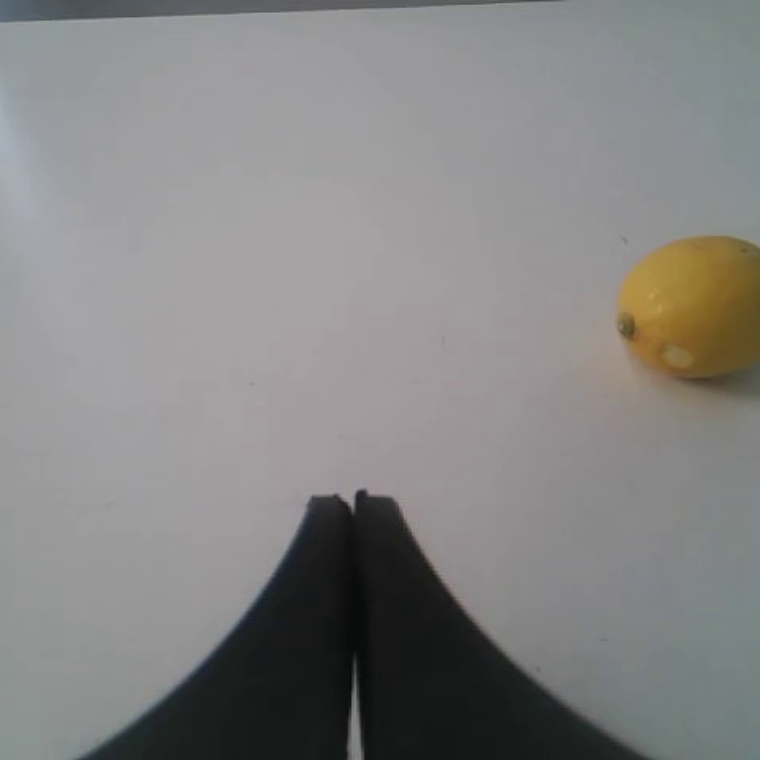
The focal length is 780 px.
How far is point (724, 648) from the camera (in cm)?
23.7
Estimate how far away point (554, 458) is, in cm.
29.3
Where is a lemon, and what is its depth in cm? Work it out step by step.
Position in the image: (703, 304)
Edge pixels: (704, 238), (704, 376)
Size in the image = 376 - 238 = 138 px
Physical size ≈ 5.3 cm
Depth = focal length × physical size / size in the image = 780 × 5.3 / 138 = 30.0 cm
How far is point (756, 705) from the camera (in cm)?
22.5
